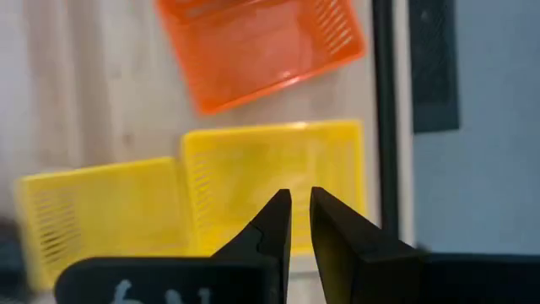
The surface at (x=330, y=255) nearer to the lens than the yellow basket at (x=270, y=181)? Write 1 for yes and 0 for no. 1
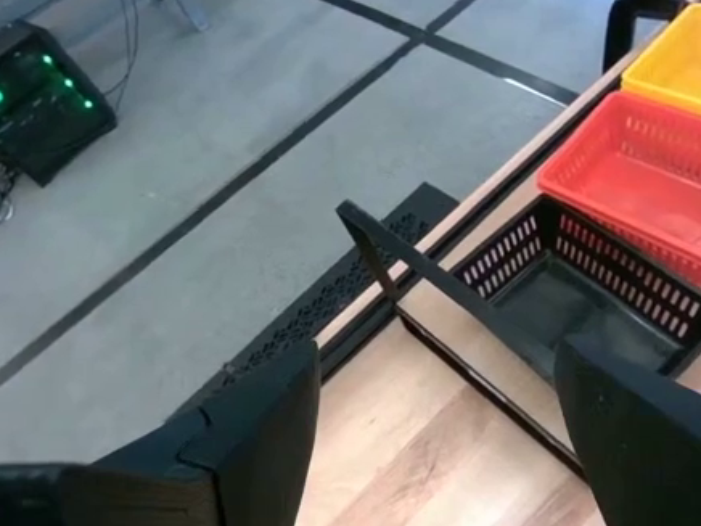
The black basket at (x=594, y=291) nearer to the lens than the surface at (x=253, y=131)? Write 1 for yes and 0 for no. 1
